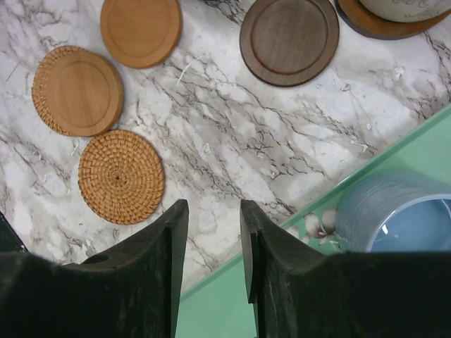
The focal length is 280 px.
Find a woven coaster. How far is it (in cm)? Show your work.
Location: (121, 177)
Opposite edges: (121, 129), (121, 224)
Size in pixels = 224 - 129 = 95 px
Real size ≈ 10.7 cm
Depth = focal length · real size / size in pixels = 280 · 10.7 / 95 = 31.5 cm
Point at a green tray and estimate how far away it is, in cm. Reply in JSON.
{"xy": [416, 151], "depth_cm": 24.5}
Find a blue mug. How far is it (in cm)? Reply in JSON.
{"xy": [394, 212], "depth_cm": 17.6}
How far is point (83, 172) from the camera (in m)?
0.32
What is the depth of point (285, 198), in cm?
27.9
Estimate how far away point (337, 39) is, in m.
0.24
